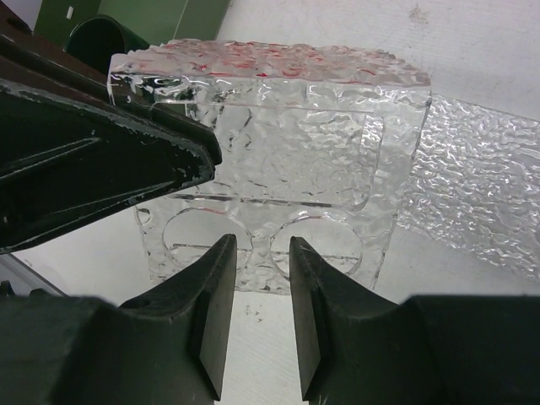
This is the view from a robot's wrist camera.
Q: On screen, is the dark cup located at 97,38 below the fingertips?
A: No
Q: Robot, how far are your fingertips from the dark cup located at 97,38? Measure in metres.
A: Approximately 0.326 metres
